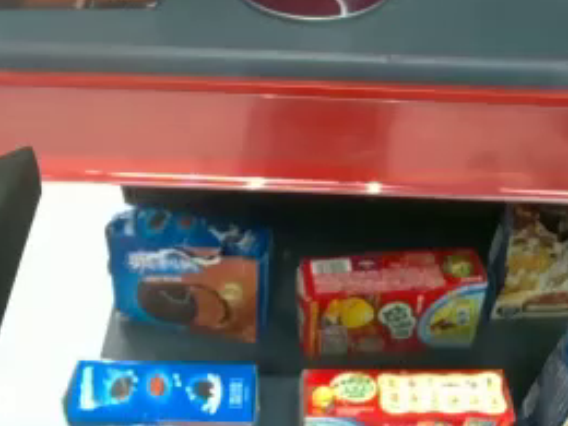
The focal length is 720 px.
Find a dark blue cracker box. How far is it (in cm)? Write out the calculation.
Pixel: (160, 416)
Edge pixels: (66, 415), (256, 415)
Apparent size = 256 - 66 = 190 px
Actual size ~ 13.6 cm
Distance from the camera = focal length * actual size / apparent size = 720 * 13.6 / 190 = 51.5 cm
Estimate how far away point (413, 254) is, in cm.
61.3
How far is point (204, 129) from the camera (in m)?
0.259
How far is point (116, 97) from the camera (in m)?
0.256
